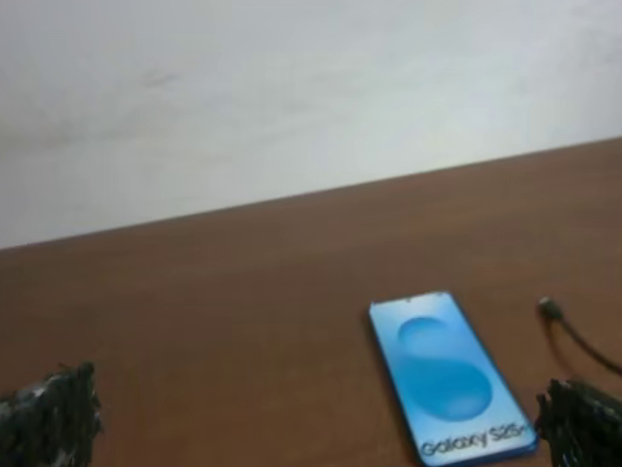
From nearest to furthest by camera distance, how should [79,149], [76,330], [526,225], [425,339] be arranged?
1. [425,339]
2. [76,330]
3. [526,225]
4. [79,149]

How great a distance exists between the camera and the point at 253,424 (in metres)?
0.341

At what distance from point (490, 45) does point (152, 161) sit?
43.6 centimetres

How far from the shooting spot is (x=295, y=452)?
12.53 inches

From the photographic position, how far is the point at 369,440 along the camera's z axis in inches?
12.55

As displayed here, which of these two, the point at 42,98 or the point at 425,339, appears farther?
the point at 42,98

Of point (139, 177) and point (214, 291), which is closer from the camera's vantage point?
point (214, 291)

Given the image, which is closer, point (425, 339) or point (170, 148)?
point (425, 339)

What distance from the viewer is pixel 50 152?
566mm

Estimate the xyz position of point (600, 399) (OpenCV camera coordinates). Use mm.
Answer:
(50, 29, 82)

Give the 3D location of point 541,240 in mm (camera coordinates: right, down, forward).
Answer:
(236, 7, 491)

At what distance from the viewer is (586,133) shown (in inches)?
26.75

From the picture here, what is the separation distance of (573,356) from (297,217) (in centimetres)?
33.5

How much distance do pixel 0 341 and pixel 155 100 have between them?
29.1 centimetres

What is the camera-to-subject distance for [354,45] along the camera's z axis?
1.860 ft

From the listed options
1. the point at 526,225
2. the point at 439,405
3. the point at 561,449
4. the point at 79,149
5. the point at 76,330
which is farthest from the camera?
the point at 79,149

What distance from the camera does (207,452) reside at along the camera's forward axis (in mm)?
327

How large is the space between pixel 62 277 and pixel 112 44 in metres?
0.255

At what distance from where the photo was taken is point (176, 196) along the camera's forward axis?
2.026ft

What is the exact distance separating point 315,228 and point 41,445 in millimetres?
484

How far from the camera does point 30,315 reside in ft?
1.578

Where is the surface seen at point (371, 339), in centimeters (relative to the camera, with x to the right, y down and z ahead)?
(5.0, 8.6, 39.8)

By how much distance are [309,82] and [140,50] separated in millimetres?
189
